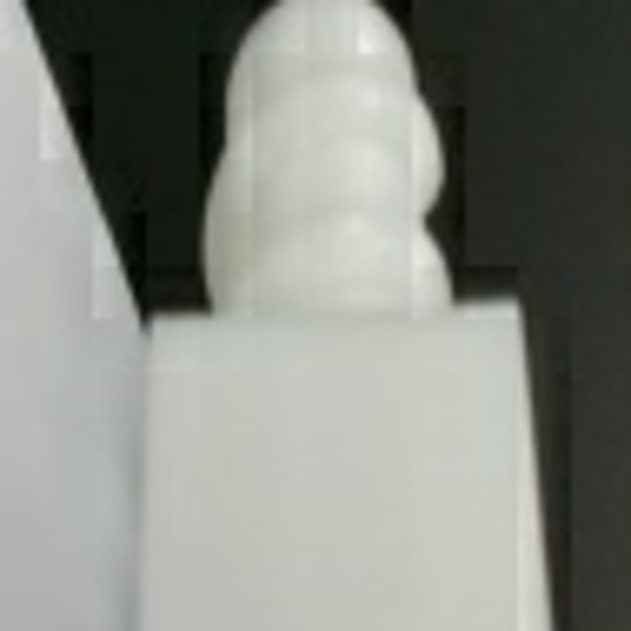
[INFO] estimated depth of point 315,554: 7.6 centimetres
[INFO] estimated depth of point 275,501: 7.8 centimetres
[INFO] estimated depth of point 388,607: 7.5 centimetres
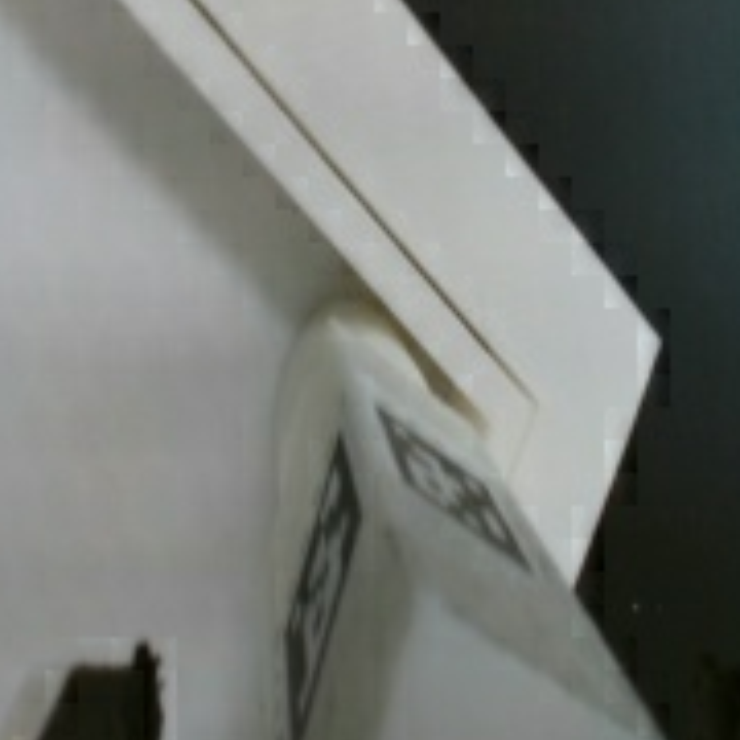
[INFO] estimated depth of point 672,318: 16.9 centimetres
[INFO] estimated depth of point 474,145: 12.5 centimetres
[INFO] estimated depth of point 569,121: 15.7 centimetres
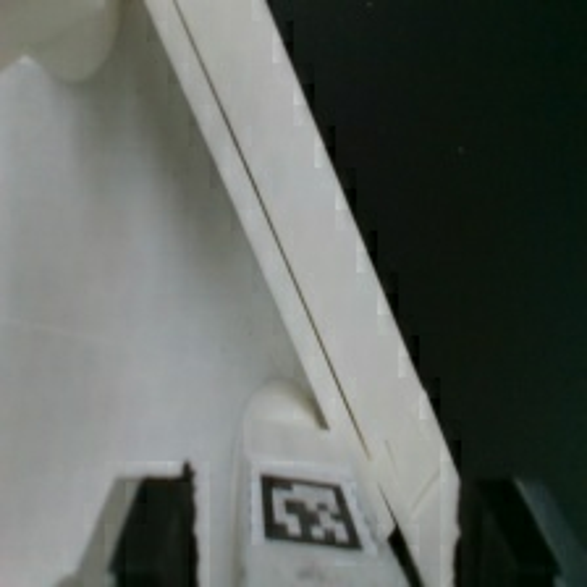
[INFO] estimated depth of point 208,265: 15.1 centimetres
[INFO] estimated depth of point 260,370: 15.5 centimetres
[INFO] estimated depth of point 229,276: 15.2 centimetres
